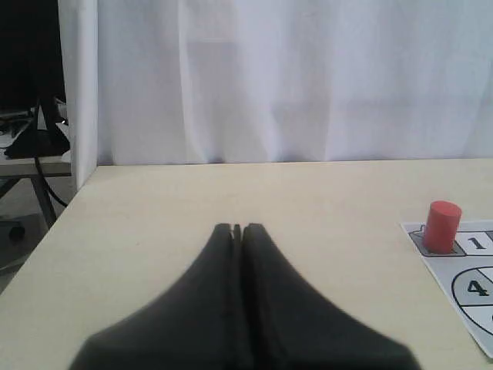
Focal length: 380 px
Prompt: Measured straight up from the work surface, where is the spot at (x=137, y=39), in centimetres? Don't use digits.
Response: twenty-two centimetres

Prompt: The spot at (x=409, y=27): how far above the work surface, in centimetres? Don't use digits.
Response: twenty-three centimetres

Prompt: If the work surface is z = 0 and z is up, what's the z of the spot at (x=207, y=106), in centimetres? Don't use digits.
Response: eleven centimetres

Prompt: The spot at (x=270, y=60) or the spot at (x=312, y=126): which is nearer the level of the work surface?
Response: the spot at (x=312, y=126)

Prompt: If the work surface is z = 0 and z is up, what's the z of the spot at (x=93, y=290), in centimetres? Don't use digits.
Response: zero centimetres

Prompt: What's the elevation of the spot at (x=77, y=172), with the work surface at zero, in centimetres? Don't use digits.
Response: two centimetres

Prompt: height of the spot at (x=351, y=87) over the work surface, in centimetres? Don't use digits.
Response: fourteen centimetres

